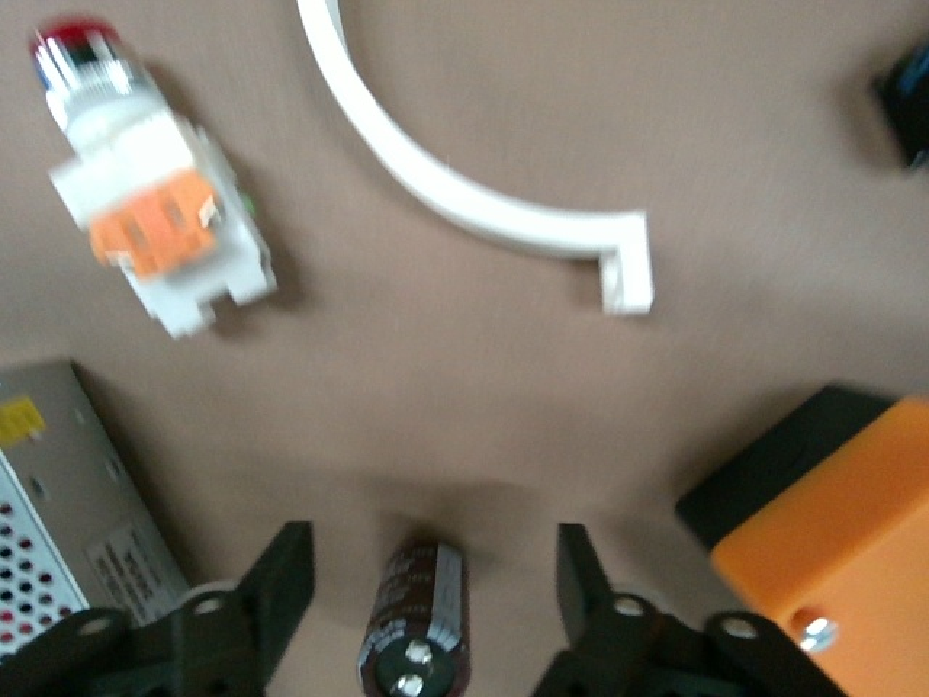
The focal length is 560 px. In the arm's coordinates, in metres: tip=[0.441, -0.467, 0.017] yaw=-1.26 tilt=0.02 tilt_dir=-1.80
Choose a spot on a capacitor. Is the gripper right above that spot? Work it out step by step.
Capacitor: pixel (414, 654)
Where the gripper would land: (433, 567)
Offset right in the image ≈ -0.004 m
Offset up in the image ≈ -0.009 m
Image right, in the arm's axes = (cos(yaw), sin(yaw)) = (cos(-1.26), sin(-1.26)) = (0.306, -0.952)
Image up, in the arm's axes = (-sin(yaw), cos(yaw)) = (0.952, 0.306)
Move = offset right * image right + offset up * image up = -0.004 * (0.306, -0.952) + (-0.009) * (0.952, 0.306) = (-0.010, 0.001) m
Goal = tip + move = (0.441, -0.467) + (-0.010, 0.001) = (0.431, -0.466) m
Length of the move = sqrt((-0.010)^2 + 0.001^2) = 0.010 m
Lined up (within 0.02 m)? 0.010 < 0.02, so yes
